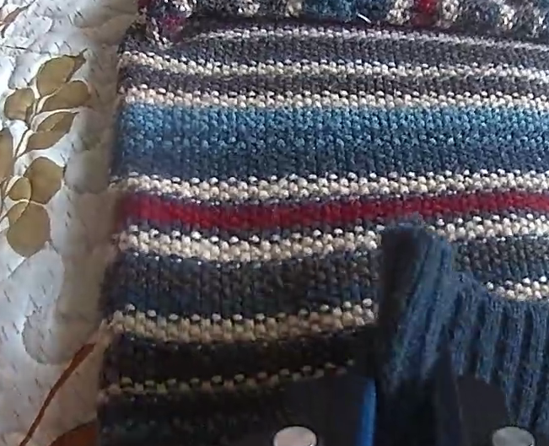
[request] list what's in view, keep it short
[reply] striped knit garment, leaf-print quilted cover, gripper parts
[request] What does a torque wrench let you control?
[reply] how tightly a fastener is turned
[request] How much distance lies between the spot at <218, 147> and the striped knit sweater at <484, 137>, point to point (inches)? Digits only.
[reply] 4.0
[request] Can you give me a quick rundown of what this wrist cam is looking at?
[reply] A knitted garment with horizontal stripes in blue, cream, red and dark grey is lying on a pale quilted cover with a leaf print. A ribbed blue knit edge sticks up at the lower right. Dark gripper parts with pale round spots show along the bottom edge.
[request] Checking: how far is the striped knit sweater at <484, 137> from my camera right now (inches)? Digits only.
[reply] 7.5
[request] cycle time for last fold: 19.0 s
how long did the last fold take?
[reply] The last fold took 19.0 s.
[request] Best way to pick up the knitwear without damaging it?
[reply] pinch a fold gently, don't snag the yarn
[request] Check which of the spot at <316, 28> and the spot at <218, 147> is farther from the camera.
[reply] spot at <316, 28>
